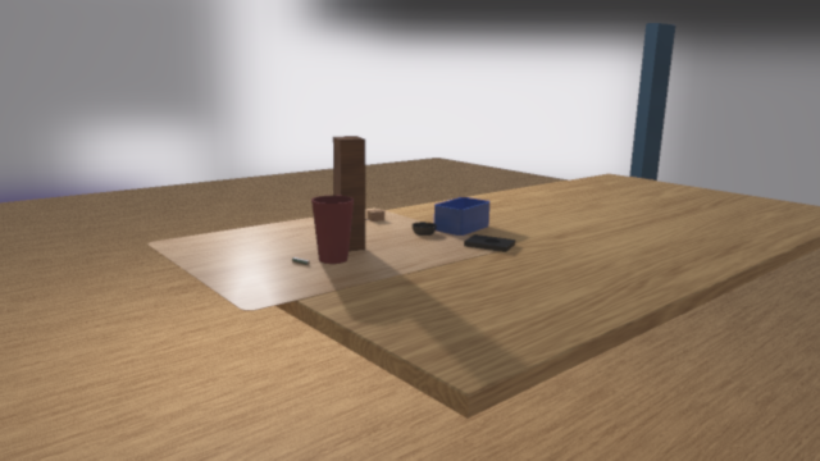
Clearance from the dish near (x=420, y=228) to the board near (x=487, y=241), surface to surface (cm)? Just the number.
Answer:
8.0
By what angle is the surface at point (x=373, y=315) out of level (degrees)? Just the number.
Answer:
0
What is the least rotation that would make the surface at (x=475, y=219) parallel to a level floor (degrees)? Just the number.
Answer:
90
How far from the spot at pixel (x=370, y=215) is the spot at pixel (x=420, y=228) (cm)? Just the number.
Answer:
16.1
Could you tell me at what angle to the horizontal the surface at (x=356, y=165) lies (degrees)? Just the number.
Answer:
90
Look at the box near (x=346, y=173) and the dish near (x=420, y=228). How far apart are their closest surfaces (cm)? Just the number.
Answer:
12.6
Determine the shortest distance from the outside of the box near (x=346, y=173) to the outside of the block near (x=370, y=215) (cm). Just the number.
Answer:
16.9
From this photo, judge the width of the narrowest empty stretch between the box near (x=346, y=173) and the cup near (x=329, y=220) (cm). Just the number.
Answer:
1.2
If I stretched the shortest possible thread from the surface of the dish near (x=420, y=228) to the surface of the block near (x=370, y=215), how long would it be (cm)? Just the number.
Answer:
11.0
